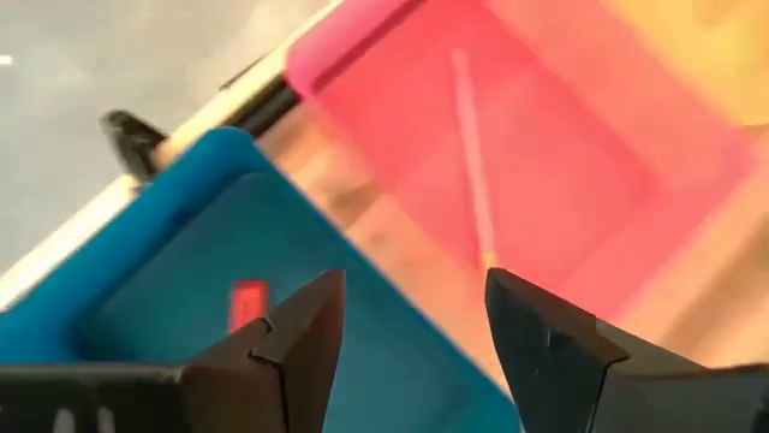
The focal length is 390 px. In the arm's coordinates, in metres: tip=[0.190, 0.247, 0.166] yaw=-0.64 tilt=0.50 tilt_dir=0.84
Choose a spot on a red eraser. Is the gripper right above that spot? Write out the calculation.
Red eraser: at (249, 301)
Spot straight below the gripper: (394, 283)
Gap right in the picture ≈ -0.100 m
Gap up in the picture ≈ -0.013 m
Picture right, in the arm's axes = (cos(yaw), sin(yaw)) = (cos(-0.64), sin(-0.64)) = (0.802, -0.597)
Picture up, in the arm's axes = (-sin(yaw), cos(yaw)) = (0.597, 0.802)
Move = gap right * picture right + gap up * picture up = -0.100 * (0.802, -0.597) + (-0.013) * (0.597, 0.802) = (-0.088, 0.049) m
Goal = tip + move = (0.190, 0.247) + (-0.088, 0.049) = (0.102, 0.296) m
Length of the move = sqrt((-0.088)^2 + 0.049^2) = 0.101 m
Lined up (within 0.02 m)? 0.101 >= 0.02, so no
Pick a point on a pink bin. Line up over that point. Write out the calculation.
Pink bin: at (615, 160)
Spot straight below the gripper: (394, 283)
Gap right in the picture ≈ 0.180 m
Gap up in the picture ≈ 0.093 m
Picture right, in the arm's axes = (cos(yaw), sin(yaw)) = (cos(-0.64), sin(-0.64)) = (0.802, -0.597)
Picture up, in the arm's axes = (-sin(yaw), cos(yaw)) = (0.597, 0.802)
Move = gap right * picture right + gap up * picture up = 0.180 * (0.802, -0.597) + 0.093 * (0.597, 0.802) = (0.200, -0.033) m
Goal = tip + move = (0.190, 0.247) + (0.200, -0.033) = (0.390, 0.214) m
Length of the move = sqrt(0.200^2 + (-0.033)^2) = 0.203 m
Lined up already (within 0.02 m)? 0.203 >= 0.02, so no
